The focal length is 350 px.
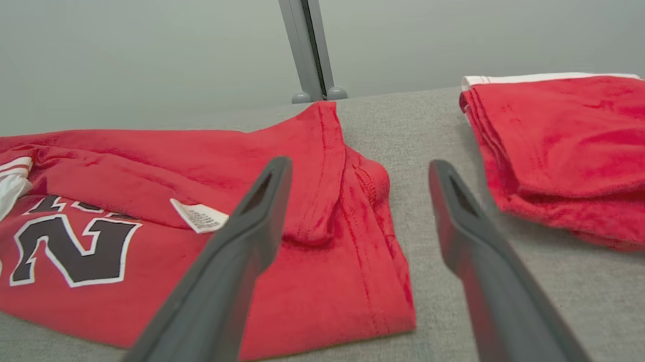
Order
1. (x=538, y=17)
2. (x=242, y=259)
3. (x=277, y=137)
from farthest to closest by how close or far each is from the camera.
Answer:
(x=538, y=17) > (x=277, y=137) > (x=242, y=259)

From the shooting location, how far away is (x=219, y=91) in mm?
700

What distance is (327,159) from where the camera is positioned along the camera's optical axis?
247mm

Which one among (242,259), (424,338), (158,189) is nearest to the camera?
(242,259)

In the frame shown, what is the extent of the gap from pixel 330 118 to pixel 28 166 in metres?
0.225

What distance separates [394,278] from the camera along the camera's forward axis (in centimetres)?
17.1

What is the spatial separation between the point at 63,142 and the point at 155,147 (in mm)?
74

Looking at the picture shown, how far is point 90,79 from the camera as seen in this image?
0.721 m

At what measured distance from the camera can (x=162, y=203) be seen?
0.235 m

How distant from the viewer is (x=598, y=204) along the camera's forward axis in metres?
0.160

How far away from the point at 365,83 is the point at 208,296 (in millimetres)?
631

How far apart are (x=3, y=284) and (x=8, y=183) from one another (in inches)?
2.90

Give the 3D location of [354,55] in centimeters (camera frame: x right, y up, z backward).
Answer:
(5.7, 23.2, -62.1)

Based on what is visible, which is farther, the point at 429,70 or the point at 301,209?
the point at 429,70

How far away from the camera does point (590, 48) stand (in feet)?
1.778

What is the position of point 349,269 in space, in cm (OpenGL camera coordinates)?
(1.4, -4.4, -18.2)

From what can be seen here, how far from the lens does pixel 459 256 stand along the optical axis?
0.080 meters

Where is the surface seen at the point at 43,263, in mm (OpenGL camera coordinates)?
(-158, -46, -217)

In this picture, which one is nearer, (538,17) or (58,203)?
(58,203)

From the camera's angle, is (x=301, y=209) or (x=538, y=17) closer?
(x=301, y=209)

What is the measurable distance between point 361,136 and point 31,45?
0.741 meters

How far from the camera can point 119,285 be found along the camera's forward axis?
0.663 ft

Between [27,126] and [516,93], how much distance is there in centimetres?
98.7
